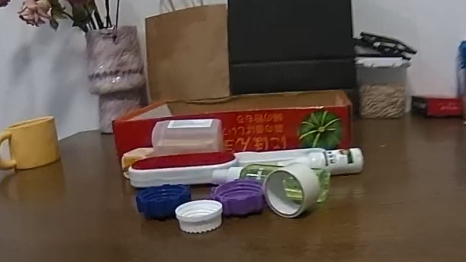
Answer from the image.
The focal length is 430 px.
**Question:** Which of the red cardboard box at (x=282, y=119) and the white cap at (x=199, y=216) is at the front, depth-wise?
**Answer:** white cap

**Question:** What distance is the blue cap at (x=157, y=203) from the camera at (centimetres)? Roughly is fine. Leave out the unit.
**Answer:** 39

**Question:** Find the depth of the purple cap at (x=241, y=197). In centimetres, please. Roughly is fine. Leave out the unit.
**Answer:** 39

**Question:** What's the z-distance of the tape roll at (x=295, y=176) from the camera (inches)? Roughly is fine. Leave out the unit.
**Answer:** 14

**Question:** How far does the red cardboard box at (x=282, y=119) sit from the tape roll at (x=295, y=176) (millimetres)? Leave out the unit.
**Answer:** 201

